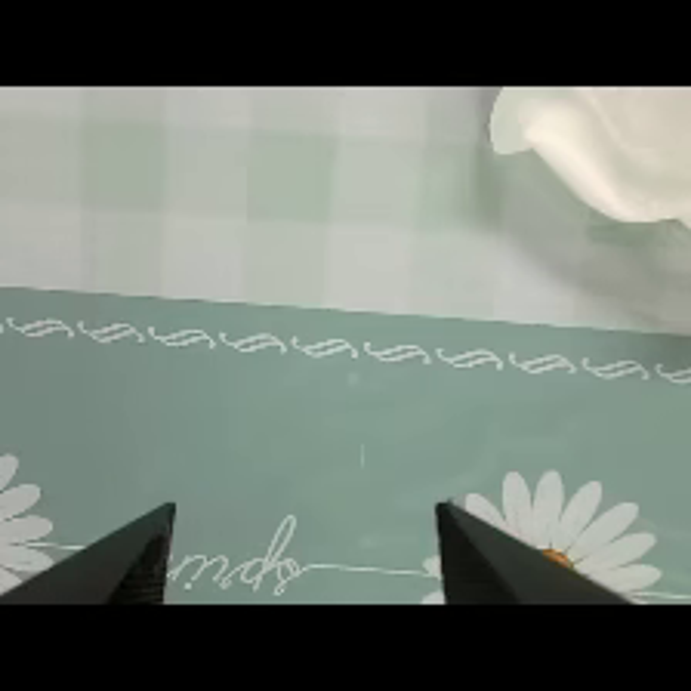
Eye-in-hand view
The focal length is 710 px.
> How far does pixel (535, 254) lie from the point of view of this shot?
Its depth is about 34.2cm.
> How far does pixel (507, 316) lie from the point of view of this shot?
Its depth is about 34.8cm.
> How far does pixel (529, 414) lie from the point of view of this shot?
Its depth is about 35.7cm.
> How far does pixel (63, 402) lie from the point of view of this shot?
Its depth is about 36.5cm.
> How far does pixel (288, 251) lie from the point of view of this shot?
Its depth is about 34.7cm.
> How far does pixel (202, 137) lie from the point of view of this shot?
Its depth is about 33.9cm.
